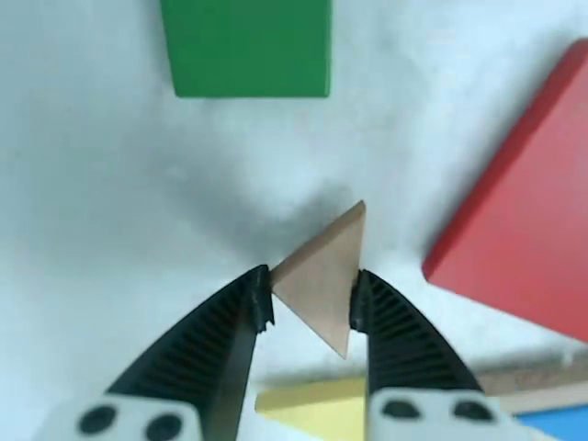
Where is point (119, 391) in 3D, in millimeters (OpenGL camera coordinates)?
(-36, -33, -80)

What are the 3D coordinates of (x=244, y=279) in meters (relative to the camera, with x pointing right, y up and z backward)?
(-0.017, -0.017, -0.116)

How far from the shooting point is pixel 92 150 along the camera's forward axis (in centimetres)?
11.2

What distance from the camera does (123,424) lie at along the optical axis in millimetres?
70

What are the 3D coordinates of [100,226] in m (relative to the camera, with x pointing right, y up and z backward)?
(-0.061, -0.002, -0.124)

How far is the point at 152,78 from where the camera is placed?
0.103 m

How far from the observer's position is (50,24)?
9.8 cm

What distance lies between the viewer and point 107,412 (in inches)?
2.87

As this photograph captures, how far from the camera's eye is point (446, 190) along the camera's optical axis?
11.5 cm

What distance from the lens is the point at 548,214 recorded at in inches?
4.29

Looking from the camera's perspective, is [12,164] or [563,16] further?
[12,164]

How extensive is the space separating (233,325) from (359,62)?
0.070m

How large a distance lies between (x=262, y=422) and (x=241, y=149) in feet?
0.391

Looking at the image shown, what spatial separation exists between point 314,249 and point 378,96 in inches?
1.71

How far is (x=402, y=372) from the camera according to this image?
0.086 m

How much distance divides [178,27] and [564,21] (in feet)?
0.283

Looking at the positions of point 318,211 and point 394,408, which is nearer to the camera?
point 394,408

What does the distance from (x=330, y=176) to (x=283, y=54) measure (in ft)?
0.113

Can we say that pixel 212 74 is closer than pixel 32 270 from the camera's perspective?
Yes

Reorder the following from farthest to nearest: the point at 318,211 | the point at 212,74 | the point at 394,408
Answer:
the point at 318,211
the point at 212,74
the point at 394,408

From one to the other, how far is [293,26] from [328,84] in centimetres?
1.4

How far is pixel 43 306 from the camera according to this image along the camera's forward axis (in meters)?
0.141

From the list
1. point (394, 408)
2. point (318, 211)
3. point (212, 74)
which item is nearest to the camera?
point (394, 408)
